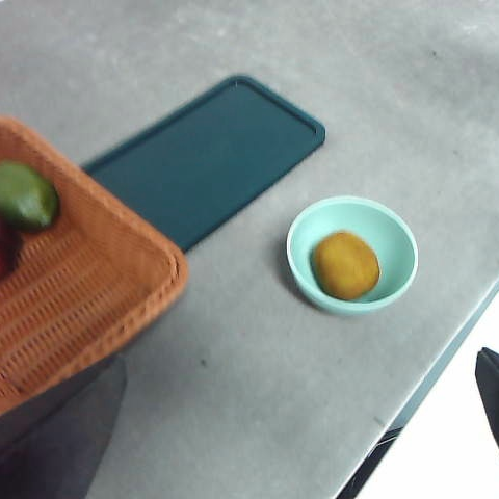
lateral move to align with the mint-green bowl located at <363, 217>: 5.9 cm right.
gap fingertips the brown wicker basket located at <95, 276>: 37.8 cm.
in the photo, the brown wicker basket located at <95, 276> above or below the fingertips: Above.
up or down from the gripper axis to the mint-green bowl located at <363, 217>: Down.
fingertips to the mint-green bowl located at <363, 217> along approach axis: 35.0 cm.
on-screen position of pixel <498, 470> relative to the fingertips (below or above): Below.
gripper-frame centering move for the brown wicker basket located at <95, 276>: 19.7 cm left; 10.8 cm down.
